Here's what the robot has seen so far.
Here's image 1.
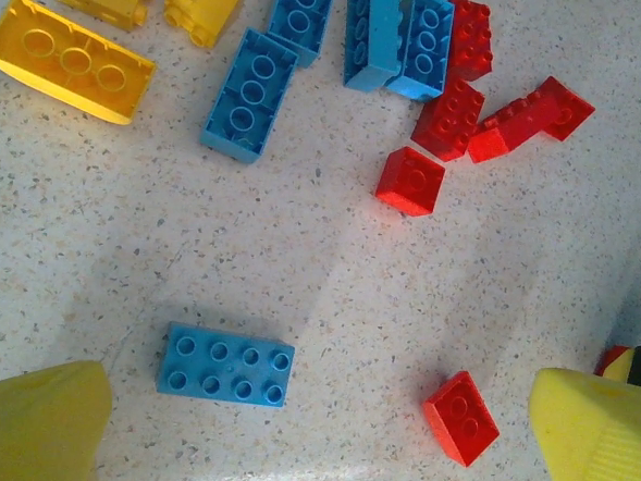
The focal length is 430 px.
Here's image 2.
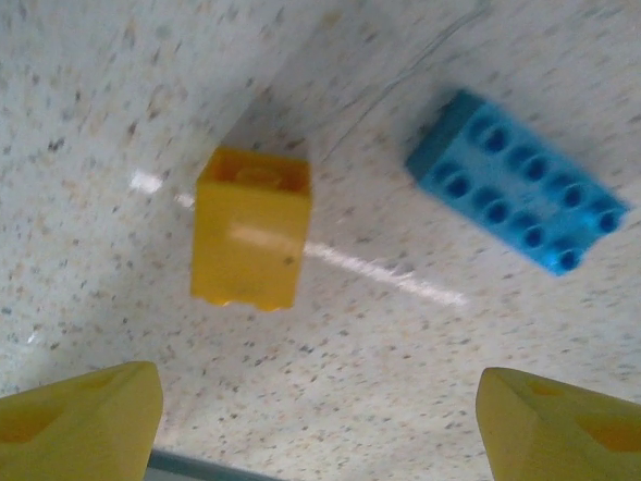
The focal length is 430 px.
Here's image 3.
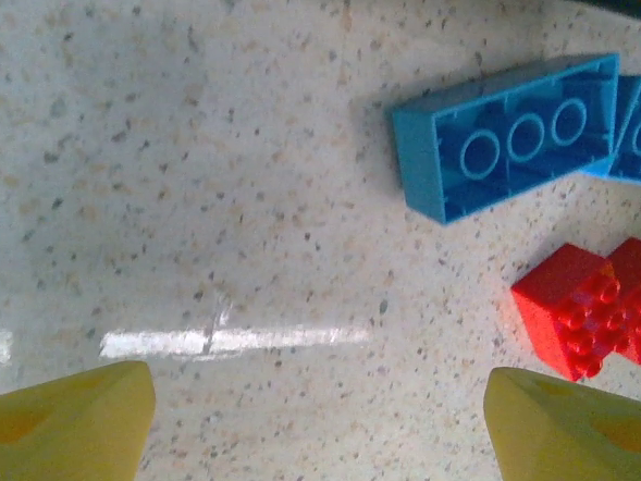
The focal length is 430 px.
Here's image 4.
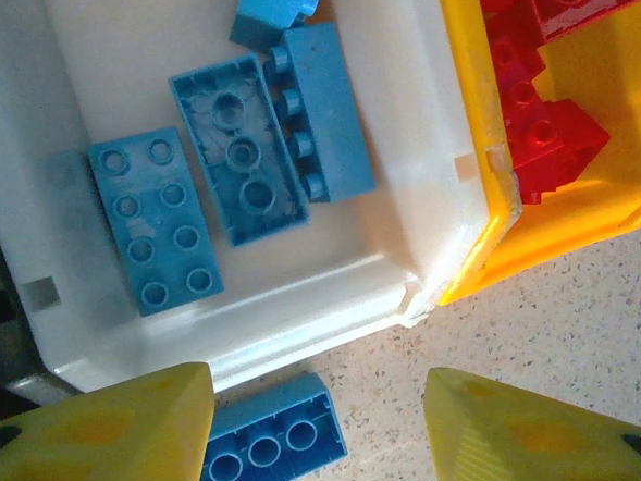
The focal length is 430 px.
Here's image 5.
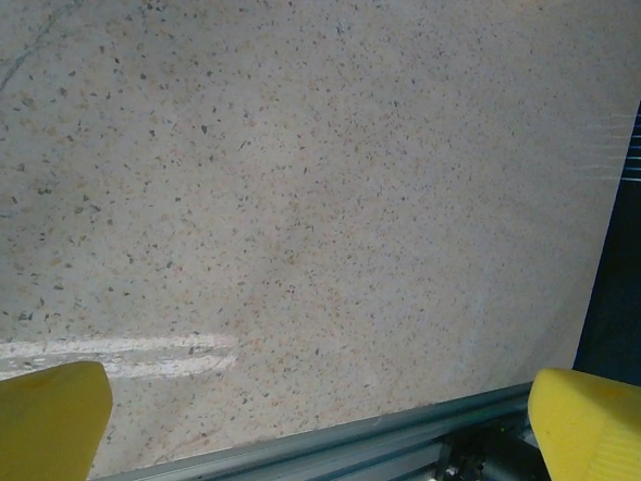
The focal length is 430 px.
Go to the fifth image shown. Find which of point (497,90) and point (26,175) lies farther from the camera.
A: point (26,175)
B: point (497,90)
B
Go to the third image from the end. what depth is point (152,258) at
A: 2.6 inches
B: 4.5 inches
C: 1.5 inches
B
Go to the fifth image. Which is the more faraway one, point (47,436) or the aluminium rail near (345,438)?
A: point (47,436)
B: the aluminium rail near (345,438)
B
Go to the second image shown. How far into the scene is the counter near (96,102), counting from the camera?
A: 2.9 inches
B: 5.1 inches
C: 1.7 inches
B
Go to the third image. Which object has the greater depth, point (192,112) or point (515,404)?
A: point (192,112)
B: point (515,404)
A
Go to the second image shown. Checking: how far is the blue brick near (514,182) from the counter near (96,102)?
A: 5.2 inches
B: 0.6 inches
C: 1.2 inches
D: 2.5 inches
A
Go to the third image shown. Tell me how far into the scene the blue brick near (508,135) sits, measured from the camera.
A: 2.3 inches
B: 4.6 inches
B
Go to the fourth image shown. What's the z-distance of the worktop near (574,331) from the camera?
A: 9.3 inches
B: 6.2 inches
A
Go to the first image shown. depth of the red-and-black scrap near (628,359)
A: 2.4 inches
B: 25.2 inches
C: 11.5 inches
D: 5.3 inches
C
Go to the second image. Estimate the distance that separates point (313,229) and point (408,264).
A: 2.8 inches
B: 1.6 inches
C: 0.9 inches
B
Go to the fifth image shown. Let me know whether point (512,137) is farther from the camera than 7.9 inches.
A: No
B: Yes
B
